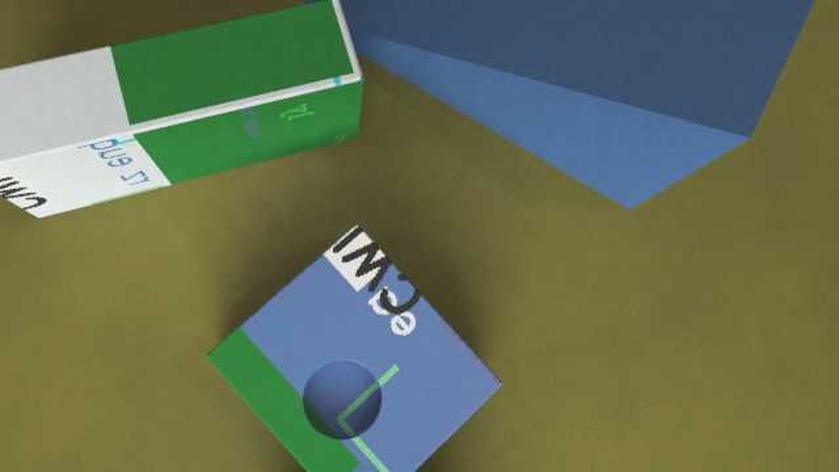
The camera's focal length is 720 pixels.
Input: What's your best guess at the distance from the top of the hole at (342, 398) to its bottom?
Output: Approx. 7 mm.
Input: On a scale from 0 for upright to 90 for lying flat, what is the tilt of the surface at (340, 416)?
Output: Approx. 90 degrees.
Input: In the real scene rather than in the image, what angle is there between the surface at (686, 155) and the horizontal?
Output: Approx. 90 degrees.
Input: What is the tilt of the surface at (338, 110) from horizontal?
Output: Approx. 90 degrees.
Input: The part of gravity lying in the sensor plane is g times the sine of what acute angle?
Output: Approx. 14 degrees.
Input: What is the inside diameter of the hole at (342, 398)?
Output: Approx. 23 mm.
